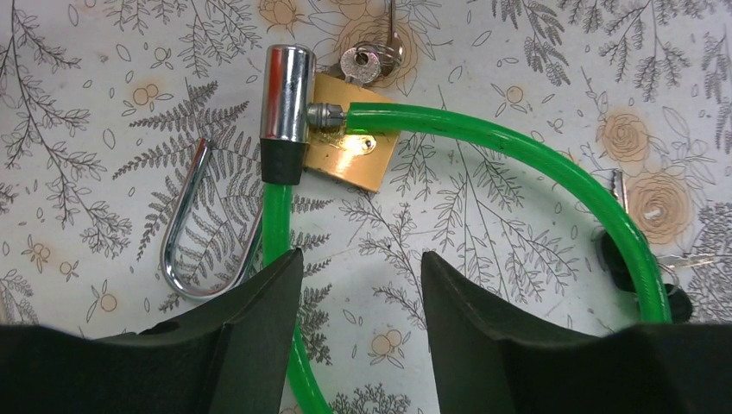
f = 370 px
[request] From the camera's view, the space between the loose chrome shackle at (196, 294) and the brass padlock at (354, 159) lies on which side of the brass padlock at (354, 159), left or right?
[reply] left
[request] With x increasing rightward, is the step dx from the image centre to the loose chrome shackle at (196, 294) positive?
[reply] no
